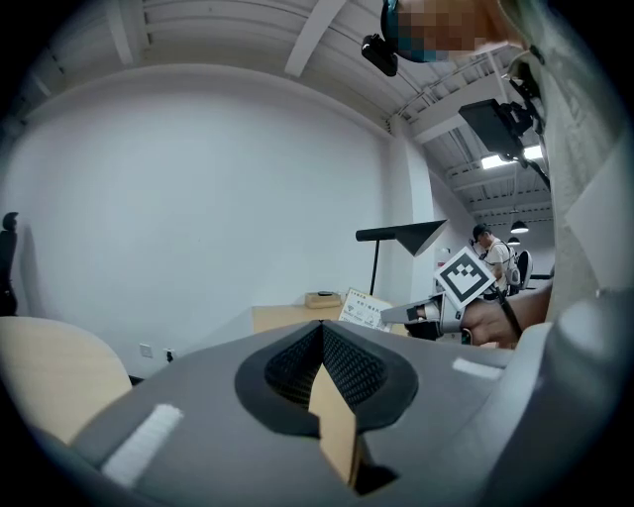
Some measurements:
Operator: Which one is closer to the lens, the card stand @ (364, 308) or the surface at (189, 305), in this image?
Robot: The card stand @ (364, 308) is closest.
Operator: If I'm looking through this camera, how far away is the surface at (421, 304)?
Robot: It's roughly 0.200 m from the lens.
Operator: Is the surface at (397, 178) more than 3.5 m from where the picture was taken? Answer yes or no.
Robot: No.
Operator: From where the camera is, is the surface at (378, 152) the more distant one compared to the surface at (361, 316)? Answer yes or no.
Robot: Yes.
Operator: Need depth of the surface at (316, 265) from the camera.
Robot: Maybe 1.082 m.
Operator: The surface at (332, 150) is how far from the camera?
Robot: 1.128 m, roughly.
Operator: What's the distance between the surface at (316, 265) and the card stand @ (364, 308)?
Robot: Around 0.796 m.
